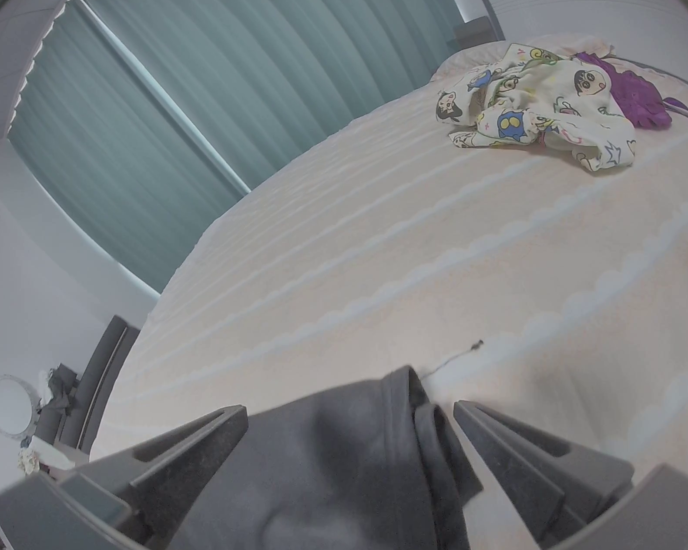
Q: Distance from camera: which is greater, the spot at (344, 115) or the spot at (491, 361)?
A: The spot at (344, 115)
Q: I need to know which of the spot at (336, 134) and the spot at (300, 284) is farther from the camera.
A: The spot at (336, 134)
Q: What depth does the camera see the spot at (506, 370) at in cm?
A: Around 10cm
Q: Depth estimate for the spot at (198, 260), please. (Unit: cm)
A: Around 76cm
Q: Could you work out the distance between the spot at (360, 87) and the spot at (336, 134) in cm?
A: Around 53cm
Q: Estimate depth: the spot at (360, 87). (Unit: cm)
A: Around 113cm
